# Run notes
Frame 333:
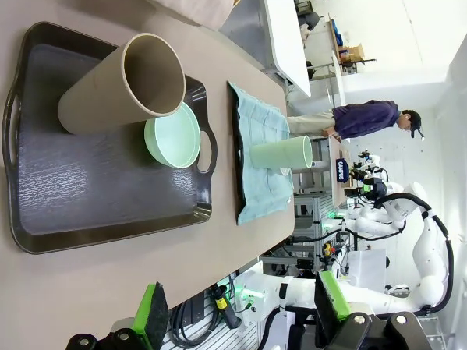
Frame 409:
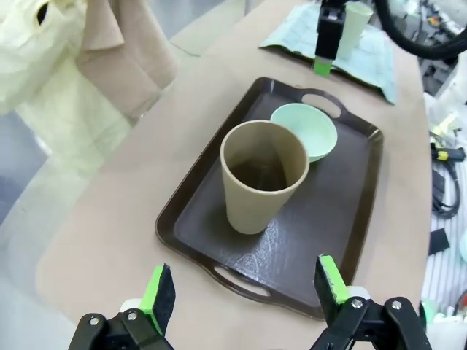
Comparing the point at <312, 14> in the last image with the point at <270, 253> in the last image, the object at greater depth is the point at <312, 14> in the last image.
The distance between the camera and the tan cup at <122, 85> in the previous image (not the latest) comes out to 0.23 meters.
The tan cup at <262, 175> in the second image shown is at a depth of 0.35 meters.
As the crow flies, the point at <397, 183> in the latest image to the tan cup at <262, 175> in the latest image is 0.30 meters.
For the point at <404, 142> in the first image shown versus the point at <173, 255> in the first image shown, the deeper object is the point at <404, 142> in the first image shown.
